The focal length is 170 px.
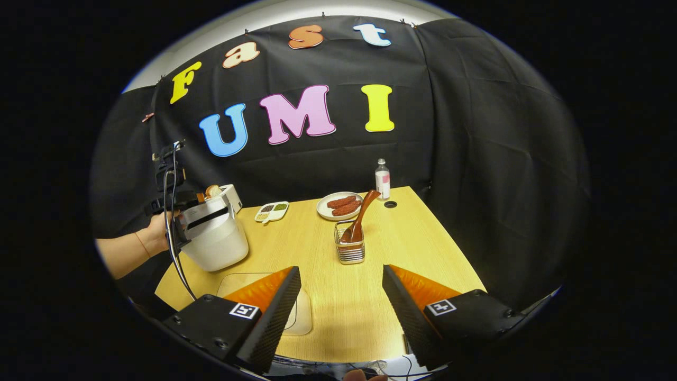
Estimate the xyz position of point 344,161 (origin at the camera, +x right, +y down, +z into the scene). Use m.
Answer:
(0.025, -0.204, 0.888)

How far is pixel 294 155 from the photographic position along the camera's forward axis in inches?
33.28

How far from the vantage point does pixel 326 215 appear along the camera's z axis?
0.68m

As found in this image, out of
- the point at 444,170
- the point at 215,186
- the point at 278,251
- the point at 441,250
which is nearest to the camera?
the point at 441,250

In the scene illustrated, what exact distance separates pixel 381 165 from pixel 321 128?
0.38m

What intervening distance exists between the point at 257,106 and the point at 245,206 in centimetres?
67.6

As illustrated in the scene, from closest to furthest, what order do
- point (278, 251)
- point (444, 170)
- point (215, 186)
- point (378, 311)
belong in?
1. point (378, 311)
2. point (278, 251)
3. point (215, 186)
4. point (444, 170)

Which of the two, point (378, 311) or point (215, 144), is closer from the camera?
point (378, 311)

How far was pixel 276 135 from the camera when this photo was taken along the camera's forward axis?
783 millimetres

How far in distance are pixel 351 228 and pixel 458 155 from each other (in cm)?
75.1

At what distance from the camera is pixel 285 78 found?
628 millimetres

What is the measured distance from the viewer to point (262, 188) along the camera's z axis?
0.91 metres

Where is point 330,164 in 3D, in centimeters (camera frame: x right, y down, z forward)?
(-5.1, -18.2, 89.1)

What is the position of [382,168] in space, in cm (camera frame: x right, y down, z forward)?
(17.3, -12.3, 67.5)

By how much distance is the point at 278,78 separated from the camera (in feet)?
2.04

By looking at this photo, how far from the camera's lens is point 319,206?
0.74 meters

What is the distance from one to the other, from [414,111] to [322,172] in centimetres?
65.6

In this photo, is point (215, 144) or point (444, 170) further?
point (444, 170)

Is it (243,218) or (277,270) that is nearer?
(277,270)

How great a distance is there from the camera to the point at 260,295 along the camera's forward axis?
8.3cm

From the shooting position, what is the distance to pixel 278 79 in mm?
625

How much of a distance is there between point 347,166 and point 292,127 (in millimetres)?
374

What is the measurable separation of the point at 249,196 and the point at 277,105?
616mm
